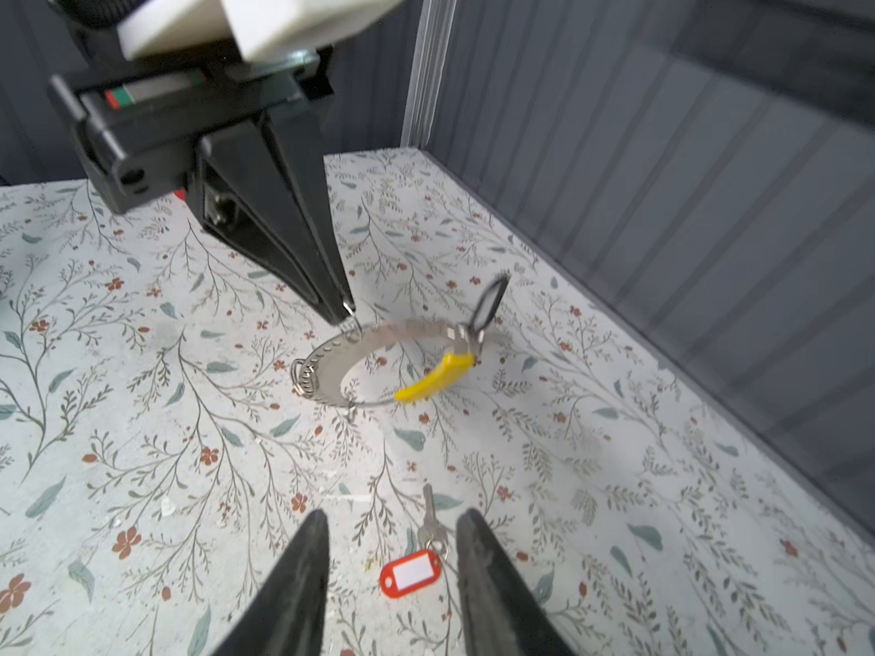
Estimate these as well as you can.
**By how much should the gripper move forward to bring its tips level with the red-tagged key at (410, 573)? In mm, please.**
The red-tagged key at (410, 573) is 108 mm ahead.

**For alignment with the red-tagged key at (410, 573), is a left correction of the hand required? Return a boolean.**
False

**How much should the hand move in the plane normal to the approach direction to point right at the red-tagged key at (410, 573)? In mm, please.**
Move the gripper 13 mm right and 203 mm down.

